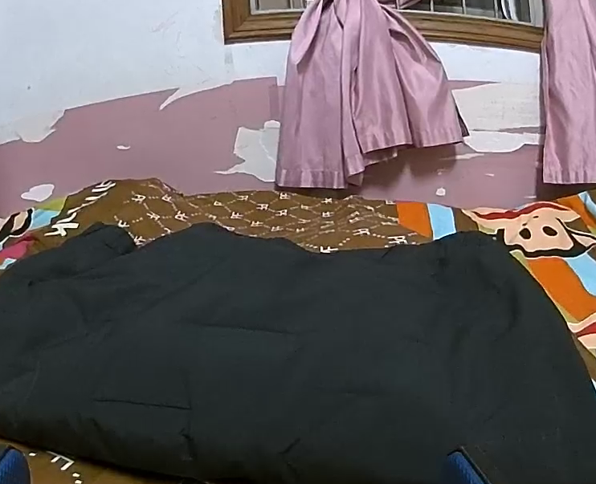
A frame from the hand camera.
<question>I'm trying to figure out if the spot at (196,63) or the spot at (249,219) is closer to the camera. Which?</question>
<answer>The spot at (249,219)</answer>
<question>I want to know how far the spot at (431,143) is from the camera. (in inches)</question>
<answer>45.2 inches</answer>
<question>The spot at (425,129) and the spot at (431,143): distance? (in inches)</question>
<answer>1.4 inches</answer>
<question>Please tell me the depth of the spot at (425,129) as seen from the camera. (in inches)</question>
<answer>45.0 inches</answer>
